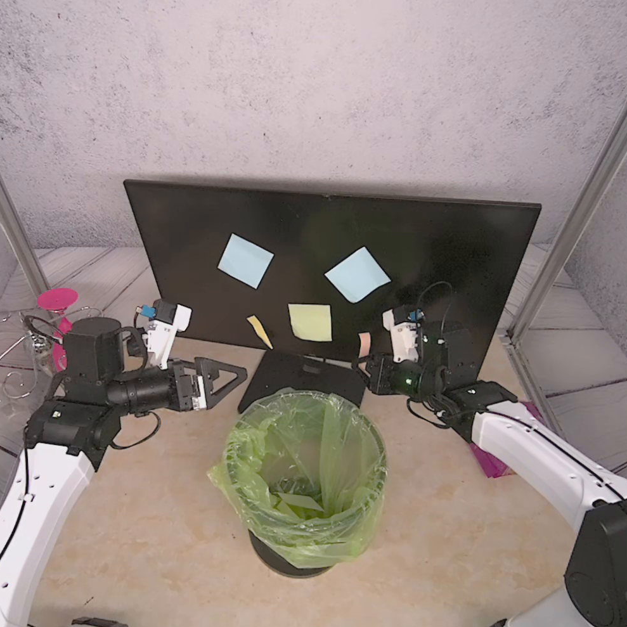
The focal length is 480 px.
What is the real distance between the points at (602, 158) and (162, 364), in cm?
91.6
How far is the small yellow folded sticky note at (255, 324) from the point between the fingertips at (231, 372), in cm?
25.2
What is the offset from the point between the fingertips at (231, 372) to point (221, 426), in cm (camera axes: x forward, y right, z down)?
4.6, -1.8, 8.3
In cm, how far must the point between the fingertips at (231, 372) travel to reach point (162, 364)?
11.0
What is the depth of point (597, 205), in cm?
96.4
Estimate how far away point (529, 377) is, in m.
1.200
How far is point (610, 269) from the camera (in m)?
0.937
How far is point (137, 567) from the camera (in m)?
0.862
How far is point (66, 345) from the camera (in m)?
0.533
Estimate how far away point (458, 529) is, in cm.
90.0
